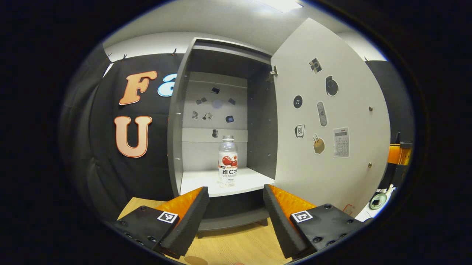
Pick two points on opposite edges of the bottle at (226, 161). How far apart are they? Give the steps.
Physical size ≈ 6.0 cm
Endpoints: (218, 161), (237, 162)
Size in pixels = √((237 − 218)² + (162 − 161)²) = 19 px
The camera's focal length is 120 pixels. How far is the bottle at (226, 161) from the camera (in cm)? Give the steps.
Distance = focal length × physical size / size in pixels = 120 × 6.0 / 19 = 37.9 cm
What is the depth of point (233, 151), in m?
0.370
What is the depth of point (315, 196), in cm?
22.8
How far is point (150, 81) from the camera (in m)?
0.614
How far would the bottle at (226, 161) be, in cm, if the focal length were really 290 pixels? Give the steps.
Distance = focal length × physical size / size in pixels = 290 × 6.0 / 19 = 91.6 cm
